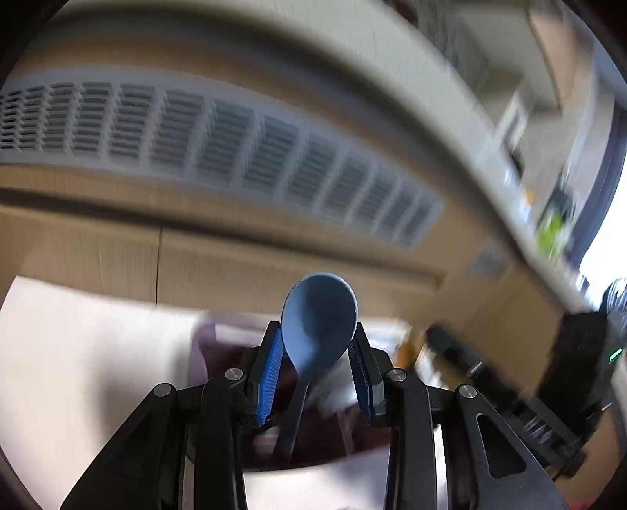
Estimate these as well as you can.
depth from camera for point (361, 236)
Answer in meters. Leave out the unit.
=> 0.253
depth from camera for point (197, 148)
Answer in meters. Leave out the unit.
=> 0.141
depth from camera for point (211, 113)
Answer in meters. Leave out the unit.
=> 0.128
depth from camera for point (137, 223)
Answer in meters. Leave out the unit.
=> 0.164
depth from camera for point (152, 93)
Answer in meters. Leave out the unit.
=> 0.101
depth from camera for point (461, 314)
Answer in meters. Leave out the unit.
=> 0.591
